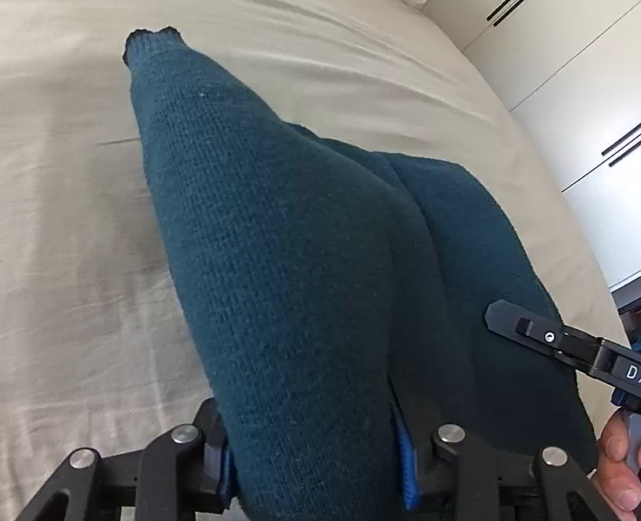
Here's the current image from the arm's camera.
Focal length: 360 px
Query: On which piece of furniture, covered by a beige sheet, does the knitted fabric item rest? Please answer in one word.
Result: Bed
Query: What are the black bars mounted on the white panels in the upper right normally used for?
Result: Opening drawers or cupboards
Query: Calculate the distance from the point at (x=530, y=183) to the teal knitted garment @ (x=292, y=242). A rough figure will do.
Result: around 727mm
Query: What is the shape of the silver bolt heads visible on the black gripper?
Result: Round
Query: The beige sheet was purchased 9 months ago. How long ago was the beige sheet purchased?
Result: 9 months ago
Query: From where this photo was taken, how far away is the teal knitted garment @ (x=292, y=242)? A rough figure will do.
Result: around 98mm
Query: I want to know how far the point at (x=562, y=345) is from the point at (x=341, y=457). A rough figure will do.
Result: around 158mm
